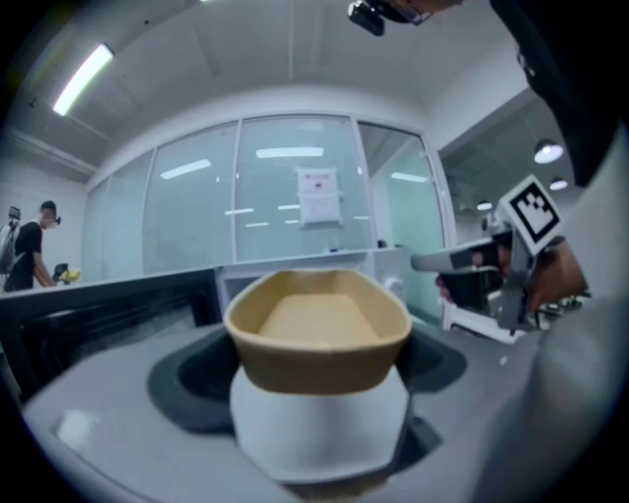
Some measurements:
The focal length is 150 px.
Q1. how far away is the point at 404,273 from the camera in this shot
[A] 678 mm
[B] 292 mm
[C] 445 mm
[D] 191 mm
A1. B

Q2. Estimate the distance that separates the point at 187,258 and the point at 289,144.
[A] 1275 mm
[B] 2360 mm
[C] 4371 mm
[D] 688 mm
A2. A

Q3. From the camera, how far is the point at 187,258?
[A] 449 mm
[B] 204 mm
[C] 985 mm
A3. C

Q4. How much greater is the camera distance to the point at 380,216 than to the point at 326,258?
[A] 1441 mm
[B] 728 mm
[C] 2852 mm
[D] 368 mm
A4. A

Q5. what's the gap in depth from the point at 282,187 to the point at 377,152
[A] 384 mm
[B] 613 mm
A5. A

Q6. Where along the depth axis is the point at 289,144, counting from the camera?
[A] 628 mm
[B] 1090 mm
A6. B

